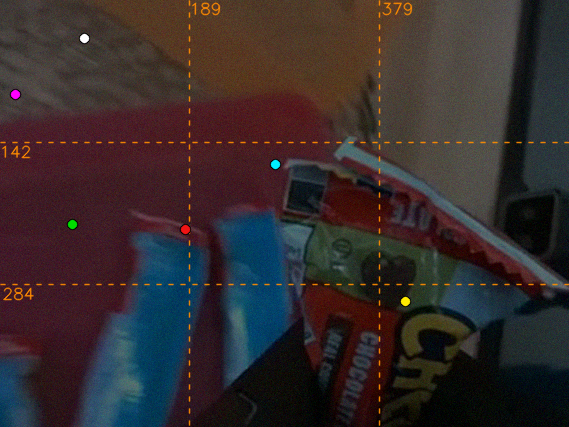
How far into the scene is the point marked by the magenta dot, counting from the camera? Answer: The camera is 26.8 centimeters from the point marked by the magenta dot.
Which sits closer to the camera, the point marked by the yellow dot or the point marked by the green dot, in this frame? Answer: Should be the point marked by the yellow dot.
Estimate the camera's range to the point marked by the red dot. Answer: 26.8 centimeters.
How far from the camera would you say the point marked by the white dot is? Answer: 28.3 centimeters from the camera.
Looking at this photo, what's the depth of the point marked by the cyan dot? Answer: Looks like 29.4 centimeters.
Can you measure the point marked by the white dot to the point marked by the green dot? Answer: I get 9.4 centimeters.
